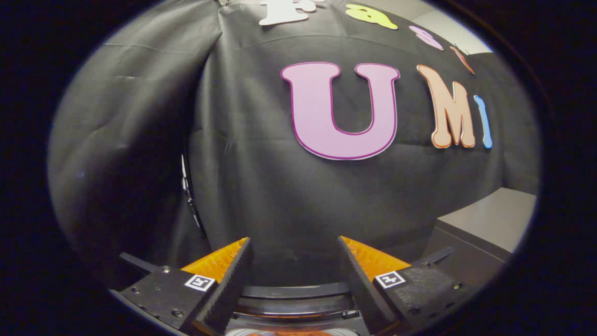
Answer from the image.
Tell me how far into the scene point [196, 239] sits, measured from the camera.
301 millimetres

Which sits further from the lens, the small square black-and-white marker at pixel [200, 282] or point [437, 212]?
point [437, 212]

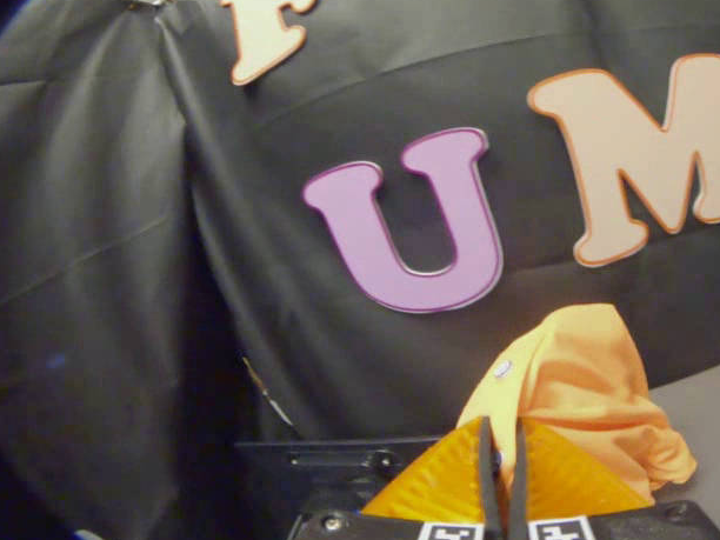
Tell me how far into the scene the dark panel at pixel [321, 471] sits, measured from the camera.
447 millimetres

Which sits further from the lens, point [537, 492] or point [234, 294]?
point [234, 294]

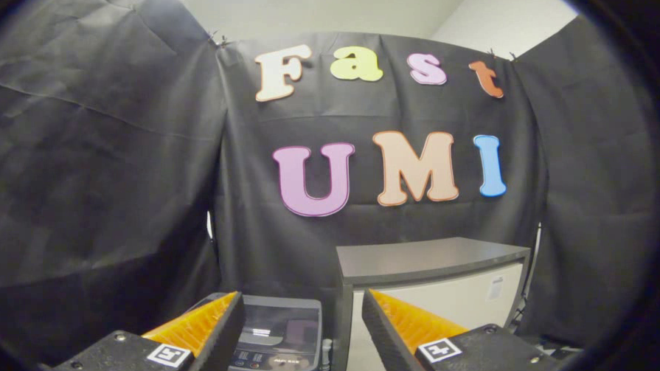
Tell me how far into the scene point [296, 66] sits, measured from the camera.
907 millimetres

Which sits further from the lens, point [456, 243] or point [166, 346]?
point [456, 243]

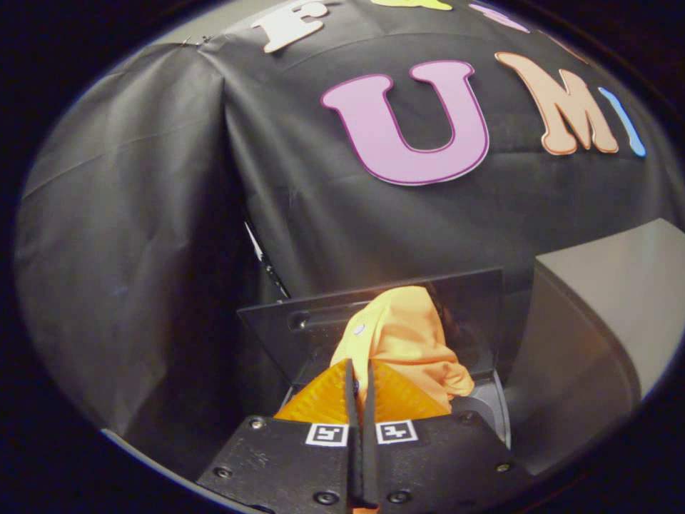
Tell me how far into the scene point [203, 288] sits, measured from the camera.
333 millimetres

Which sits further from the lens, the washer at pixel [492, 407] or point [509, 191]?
point [509, 191]

